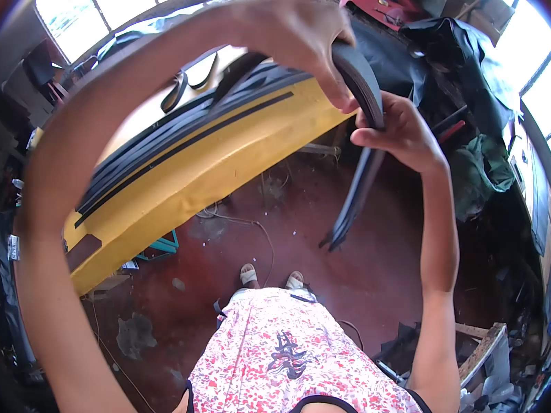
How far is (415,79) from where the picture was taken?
81.6 cm

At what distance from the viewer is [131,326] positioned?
1.155 meters

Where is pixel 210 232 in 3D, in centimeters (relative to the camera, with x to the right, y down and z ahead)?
(-46.7, 18.6, 147.0)

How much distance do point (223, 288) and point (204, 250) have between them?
0.303 meters

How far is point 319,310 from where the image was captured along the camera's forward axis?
0.422 metres

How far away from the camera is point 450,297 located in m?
0.246

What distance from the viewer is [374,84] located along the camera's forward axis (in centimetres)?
16.6

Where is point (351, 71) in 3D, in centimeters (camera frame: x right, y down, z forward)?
(6.6, -11.8, 14.8)

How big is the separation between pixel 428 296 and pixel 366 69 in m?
0.368

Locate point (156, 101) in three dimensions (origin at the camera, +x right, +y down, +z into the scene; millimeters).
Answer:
(-562, -493, 792)

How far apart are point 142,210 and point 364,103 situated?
0.794m

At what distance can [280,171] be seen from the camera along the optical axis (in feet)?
5.064

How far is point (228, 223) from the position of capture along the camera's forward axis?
1.484 metres

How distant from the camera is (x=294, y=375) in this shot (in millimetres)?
211

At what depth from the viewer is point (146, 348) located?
118.9 centimetres

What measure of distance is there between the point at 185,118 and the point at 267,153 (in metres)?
0.354
